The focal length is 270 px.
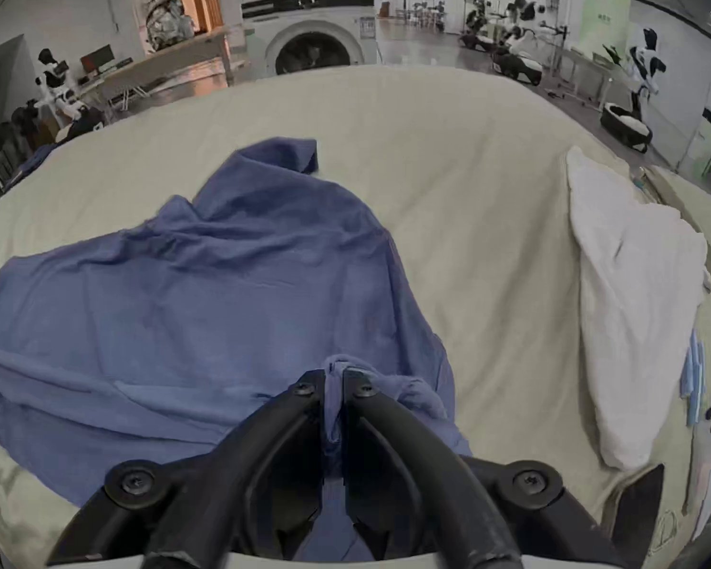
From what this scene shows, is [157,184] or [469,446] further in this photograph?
[157,184]

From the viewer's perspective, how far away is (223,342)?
0.597 feet

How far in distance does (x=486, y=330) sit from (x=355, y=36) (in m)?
1.273

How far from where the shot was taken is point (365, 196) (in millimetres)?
260

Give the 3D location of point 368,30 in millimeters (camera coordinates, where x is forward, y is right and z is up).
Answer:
(813, 83, 1074)

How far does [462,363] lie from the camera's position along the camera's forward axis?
17.3cm

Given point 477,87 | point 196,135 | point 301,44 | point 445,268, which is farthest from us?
point 301,44

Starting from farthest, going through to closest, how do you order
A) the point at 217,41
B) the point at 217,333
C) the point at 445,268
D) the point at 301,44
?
the point at 301,44
the point at 217,41
the point at 445,268
the point at 217,333

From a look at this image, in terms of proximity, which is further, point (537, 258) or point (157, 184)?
point (157, 184)

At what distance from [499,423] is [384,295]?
12.1 centimetres

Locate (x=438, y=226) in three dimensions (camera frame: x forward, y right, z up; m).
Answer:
(0.237, 0.077, 0.052)

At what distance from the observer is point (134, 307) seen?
7.67 inches

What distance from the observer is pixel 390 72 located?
531mm

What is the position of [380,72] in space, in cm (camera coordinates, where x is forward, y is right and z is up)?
(53.0, 7.3, 51.8)

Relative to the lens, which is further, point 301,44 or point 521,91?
point 301,44

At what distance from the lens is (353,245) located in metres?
0.224

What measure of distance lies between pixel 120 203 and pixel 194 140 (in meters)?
0.164

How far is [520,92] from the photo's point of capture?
523 mm

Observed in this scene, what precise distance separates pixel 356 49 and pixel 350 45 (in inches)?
1.39

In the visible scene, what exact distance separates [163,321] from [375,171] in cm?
25.9

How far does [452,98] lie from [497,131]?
0.484 ft

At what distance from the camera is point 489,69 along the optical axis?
294.3cm

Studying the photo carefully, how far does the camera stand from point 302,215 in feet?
0.769
